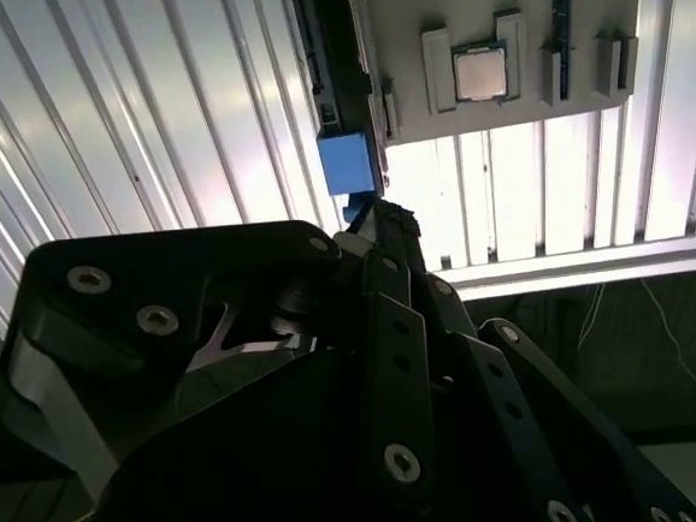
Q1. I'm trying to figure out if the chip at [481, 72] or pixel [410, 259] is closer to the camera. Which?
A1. pixel [410, 259]

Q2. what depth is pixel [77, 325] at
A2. 6.7 centimetres

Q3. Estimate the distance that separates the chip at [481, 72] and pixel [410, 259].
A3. 22.8 centimetres

